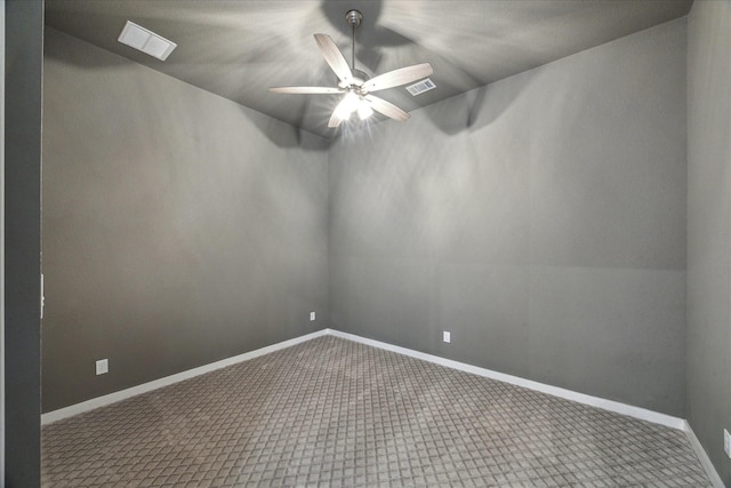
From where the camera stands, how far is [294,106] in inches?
145

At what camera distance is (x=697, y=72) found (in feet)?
6.81

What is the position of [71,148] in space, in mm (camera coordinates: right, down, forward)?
(-2321, -757, 2457)

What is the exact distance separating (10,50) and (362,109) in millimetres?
2144

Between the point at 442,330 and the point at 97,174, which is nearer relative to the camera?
the point at 97,174

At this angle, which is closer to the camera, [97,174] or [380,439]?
[380,439]

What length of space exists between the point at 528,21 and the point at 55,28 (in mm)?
3554

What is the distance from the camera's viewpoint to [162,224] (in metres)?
2.99

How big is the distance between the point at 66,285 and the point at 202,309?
3.64ft

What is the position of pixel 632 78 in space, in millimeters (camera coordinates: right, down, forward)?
(2113, -1312, 2467)

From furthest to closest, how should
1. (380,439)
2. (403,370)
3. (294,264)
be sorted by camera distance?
(294,264)
(403,370)
(380,439)

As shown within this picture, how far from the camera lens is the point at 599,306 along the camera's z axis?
8.61ft

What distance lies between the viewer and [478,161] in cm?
330

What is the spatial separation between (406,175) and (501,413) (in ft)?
8.76

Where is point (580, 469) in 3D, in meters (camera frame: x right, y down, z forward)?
(1.31, 1.37, 1.90)

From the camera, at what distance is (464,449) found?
81.7 inches

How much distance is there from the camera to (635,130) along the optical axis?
8.07 feet

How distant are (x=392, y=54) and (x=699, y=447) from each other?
11.8ft

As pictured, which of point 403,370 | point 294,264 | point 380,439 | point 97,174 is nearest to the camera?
point 380,439

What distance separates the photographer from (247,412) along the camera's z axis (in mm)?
2520

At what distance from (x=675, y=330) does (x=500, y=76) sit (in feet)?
8.59

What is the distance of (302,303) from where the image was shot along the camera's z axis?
4.32 meters

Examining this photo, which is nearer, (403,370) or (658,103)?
(658,103)
